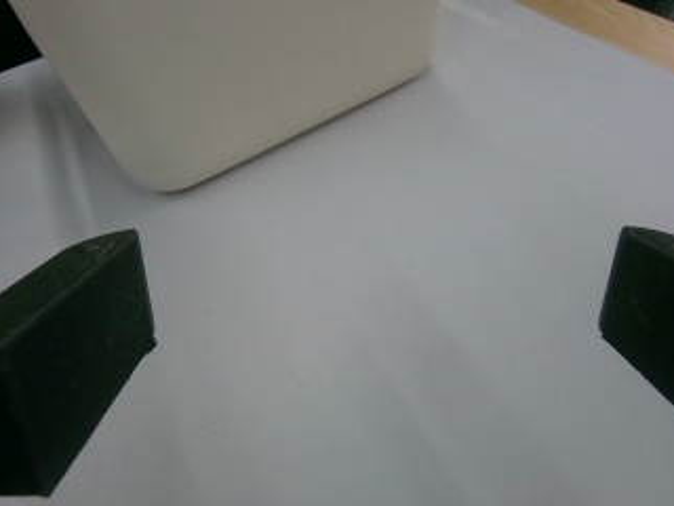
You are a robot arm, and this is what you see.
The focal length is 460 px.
What's the camera depth reading for the surface at <325, 273>? Give it in centimeters. Answer: 24.7 centimeters
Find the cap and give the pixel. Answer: not in view
How much is the distance from the bin seen at <234, 72> to the surface at <420, 315>? Give it in centimeters. Answer: 16.6 centimeters
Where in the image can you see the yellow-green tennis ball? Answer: yellow-green tennis ball not found
